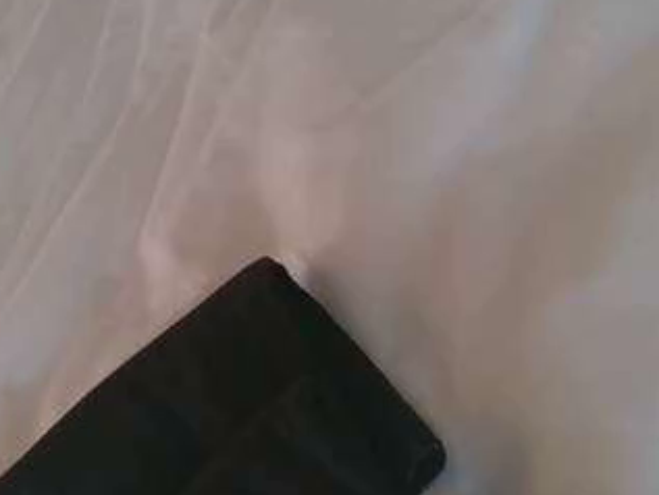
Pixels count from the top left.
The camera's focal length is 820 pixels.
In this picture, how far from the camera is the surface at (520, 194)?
About 27.3 cm.

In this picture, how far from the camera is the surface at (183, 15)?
About 52.8 cm.

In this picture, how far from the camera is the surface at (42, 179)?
About 50.7 cm.

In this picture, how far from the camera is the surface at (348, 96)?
About 34.7 cm.

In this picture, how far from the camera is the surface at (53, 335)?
About 38.7 cm.

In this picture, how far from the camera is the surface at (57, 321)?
About 39.3 cm.

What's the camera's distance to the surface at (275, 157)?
About 35.6 cm.

